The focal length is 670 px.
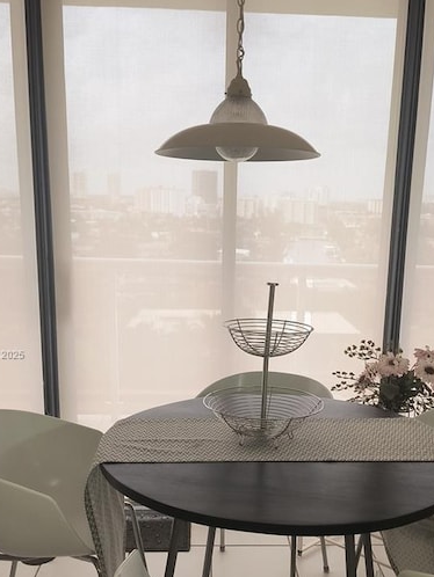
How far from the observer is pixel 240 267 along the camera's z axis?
330 cm

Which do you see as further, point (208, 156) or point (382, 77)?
point (382, 77)

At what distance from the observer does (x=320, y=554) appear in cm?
285

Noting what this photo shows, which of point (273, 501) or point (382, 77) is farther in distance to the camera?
point (382, 77)

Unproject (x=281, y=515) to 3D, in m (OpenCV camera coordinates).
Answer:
(0.15, 0.51, 1.46)

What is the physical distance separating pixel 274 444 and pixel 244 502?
1.37ft

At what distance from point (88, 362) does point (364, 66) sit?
76.2 inches

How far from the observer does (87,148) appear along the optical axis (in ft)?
10.5

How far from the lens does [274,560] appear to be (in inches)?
108

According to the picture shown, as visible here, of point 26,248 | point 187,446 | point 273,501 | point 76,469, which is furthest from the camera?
point 26,248

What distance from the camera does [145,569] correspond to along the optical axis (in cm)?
149

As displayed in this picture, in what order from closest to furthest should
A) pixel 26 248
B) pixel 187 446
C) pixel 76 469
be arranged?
pixel 187 446
pixel 76 469
pixel 26 248

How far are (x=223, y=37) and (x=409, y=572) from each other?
8.26 ft

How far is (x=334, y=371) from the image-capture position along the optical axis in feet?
11.1

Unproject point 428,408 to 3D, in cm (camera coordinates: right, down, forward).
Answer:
(88, 50, 268)

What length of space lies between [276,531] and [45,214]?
2183 mm

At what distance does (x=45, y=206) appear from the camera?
318 centimetres

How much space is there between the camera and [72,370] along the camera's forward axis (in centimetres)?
333

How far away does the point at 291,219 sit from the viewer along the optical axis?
10.7 ft

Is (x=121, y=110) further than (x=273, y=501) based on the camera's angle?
Yes

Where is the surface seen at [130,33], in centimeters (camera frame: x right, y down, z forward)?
(-38, -114, 313)

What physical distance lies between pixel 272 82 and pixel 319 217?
0.66 meters

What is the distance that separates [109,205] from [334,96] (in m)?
1.18
